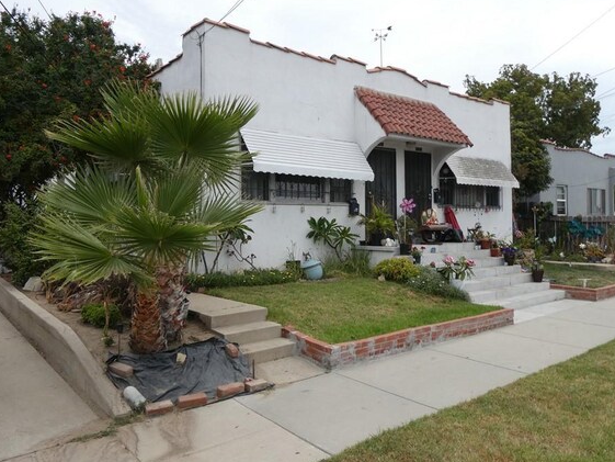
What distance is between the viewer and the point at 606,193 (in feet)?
76.8

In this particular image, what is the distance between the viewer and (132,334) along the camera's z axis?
5049mm

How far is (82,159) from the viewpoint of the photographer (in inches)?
349

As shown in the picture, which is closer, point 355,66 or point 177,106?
point 177,106

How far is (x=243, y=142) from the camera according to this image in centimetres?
902

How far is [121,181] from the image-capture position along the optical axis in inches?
202

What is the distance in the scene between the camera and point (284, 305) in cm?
707

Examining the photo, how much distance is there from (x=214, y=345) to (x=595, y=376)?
425 centimetres

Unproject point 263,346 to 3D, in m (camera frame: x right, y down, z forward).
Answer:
(-0.54, 1.42, 5.74)

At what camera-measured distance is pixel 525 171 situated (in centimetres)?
1722

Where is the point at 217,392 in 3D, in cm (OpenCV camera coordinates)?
(-90, 161, 467)

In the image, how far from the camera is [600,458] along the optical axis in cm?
342

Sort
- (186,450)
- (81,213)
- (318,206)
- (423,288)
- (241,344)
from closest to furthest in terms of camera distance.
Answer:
1. (186,450)
2. (81,213)
3. (241,344)
4. (423,288)
5. (318,206)

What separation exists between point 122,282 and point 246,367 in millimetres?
2313

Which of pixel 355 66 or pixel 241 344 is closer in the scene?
pixel 241 344

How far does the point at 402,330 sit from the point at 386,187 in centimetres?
626

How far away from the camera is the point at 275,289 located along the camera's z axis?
8.26m

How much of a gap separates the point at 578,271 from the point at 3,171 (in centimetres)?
1387

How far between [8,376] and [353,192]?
7.72 metres

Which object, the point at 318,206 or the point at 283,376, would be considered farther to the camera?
the point at 318,206

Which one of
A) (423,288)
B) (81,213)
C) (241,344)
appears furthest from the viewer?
(423,288)

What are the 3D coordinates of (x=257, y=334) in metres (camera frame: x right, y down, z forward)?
(-0.64, 1.31, 5.93)

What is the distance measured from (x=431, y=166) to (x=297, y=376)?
903 centimetres
